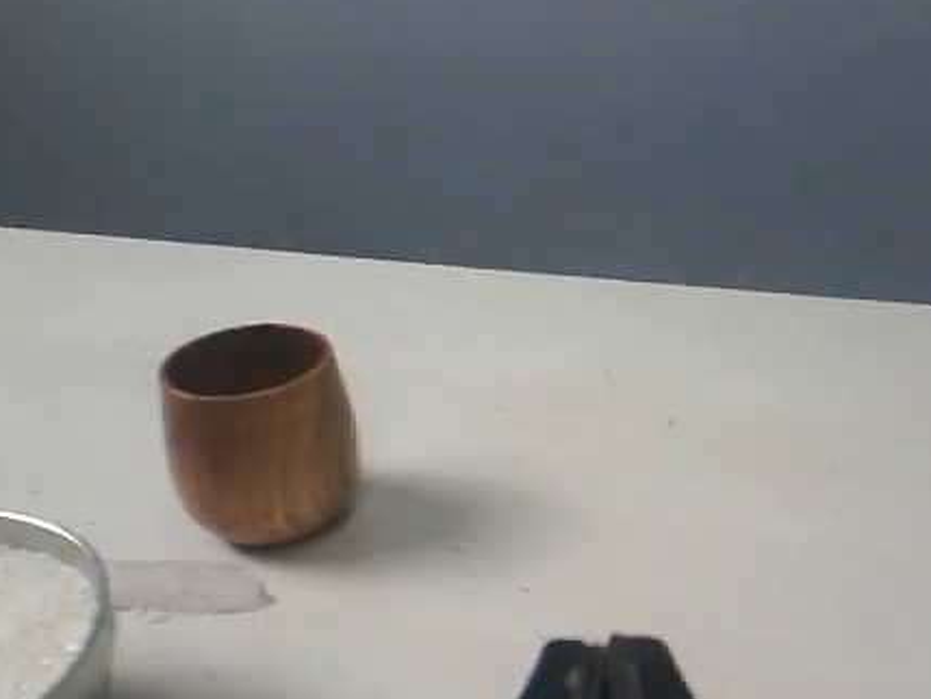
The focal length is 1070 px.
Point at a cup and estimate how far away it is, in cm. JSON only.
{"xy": [261, 433], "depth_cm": 40.8}
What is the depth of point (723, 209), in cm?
83.9
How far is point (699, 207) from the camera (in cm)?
84.1
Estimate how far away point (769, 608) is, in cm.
41.7
